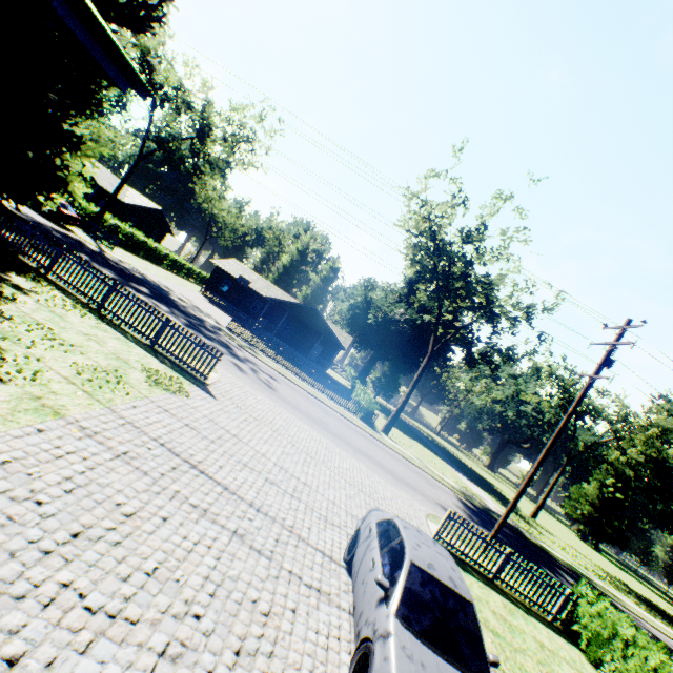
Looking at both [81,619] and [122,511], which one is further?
[122,511]

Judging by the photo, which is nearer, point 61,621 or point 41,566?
point 61,621

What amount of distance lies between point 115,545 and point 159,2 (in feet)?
58.9

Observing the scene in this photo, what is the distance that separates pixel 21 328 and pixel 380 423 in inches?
1226

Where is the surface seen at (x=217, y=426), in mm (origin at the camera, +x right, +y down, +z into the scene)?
(-3478, 2620, 9805)

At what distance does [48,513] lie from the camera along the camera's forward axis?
429cm

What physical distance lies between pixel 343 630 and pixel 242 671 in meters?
2.18

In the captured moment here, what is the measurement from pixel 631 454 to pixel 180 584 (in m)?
47.7

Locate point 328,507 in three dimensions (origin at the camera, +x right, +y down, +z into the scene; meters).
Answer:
(-0.22, 4.78, 9.41)

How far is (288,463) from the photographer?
1055 cm

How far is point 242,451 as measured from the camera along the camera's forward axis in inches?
366

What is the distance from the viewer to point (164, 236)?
2057 inches

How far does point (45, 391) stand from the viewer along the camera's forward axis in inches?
255

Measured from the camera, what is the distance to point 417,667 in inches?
167

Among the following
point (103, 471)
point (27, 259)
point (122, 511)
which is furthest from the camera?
point (27, 259)

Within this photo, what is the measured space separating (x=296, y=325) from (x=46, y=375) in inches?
1499

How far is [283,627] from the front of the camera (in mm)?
4887

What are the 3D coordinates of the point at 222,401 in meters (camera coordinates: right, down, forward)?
(-4.08, 2.31, 12.03)

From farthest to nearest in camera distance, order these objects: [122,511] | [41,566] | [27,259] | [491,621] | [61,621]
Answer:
[27,259]
[491,621]
[122,511]
[41,566]
[61,621]

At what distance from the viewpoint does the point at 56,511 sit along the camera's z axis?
4.38 meters

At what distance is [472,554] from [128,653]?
12.1 meters

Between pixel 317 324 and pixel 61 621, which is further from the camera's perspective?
pixel 317 324

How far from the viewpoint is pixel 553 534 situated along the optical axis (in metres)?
39.4
